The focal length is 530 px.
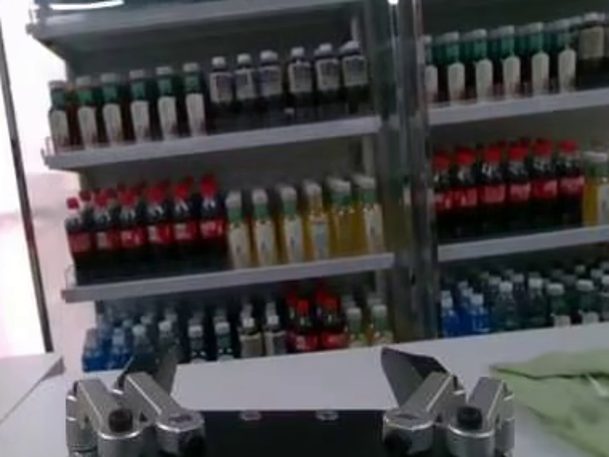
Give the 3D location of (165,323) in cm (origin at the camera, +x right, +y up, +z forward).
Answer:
(-38.6, -26.1, 142.8)

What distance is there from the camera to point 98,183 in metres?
1.68

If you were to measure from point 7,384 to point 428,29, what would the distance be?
1.55 metres

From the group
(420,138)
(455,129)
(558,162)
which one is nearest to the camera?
(420,138)

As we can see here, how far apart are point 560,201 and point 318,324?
74.2 centimetres

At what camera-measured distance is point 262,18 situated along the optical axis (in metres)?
1.46

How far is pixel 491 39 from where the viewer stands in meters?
1.49

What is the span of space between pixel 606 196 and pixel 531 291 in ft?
1.05

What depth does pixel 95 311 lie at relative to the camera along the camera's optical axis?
1.70m

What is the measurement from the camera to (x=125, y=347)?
1404mm

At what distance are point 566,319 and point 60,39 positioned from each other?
5.198 feet

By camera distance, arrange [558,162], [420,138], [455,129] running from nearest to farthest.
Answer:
1. [420,138]
2. [558,162]
3. [455,129]

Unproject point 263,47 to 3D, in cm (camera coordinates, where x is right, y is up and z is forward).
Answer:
(-13.0, 55.5, 162.4)

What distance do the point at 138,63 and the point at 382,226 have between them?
2.946 feet

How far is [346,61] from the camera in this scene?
1.44 metres

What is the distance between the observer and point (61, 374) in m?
0.63

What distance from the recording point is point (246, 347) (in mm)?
1427

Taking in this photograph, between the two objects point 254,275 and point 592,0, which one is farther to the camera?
point 592,0

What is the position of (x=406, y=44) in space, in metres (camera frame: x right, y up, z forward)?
(0.238, 0.440, 1.302)

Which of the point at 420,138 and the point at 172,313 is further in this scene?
the point at 172,313

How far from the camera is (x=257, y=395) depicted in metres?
0.52

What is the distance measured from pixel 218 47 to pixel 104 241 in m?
0.67

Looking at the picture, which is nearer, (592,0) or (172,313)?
(172,313)
